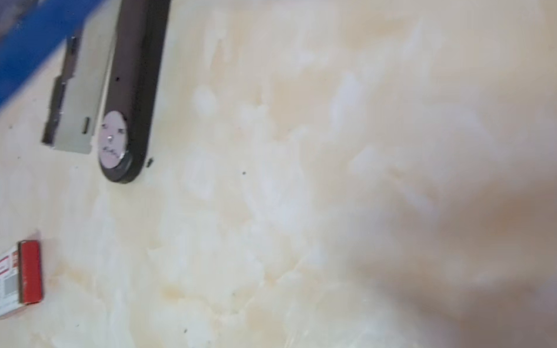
When the spot at x=520, y=50 and the spot at x=217, y=98 are compared by distance to the camera, the closer is the spot at x=520, y=50.
The estimated depth of the spot at x=457, y=240 from the camera is 10.8 centimeters.
The z-distance from the camera to the spot at x=126, y=231 is 22.5 centimeters.
Comparing how far the spot at x=151, y=24 and the spot at x=513, y=307 are from the camera, the farther is the spot at x=151, y=24.
